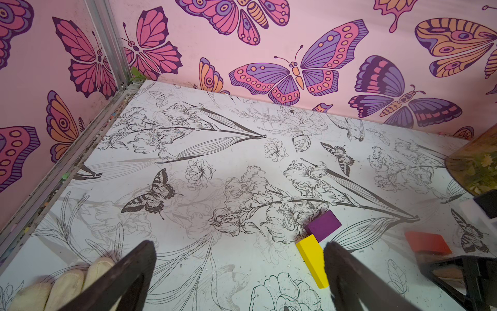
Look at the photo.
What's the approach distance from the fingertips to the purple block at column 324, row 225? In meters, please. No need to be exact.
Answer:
0.15 m
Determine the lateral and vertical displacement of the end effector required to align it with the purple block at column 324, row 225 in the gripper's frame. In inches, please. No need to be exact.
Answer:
right 6 in, then down 6 in
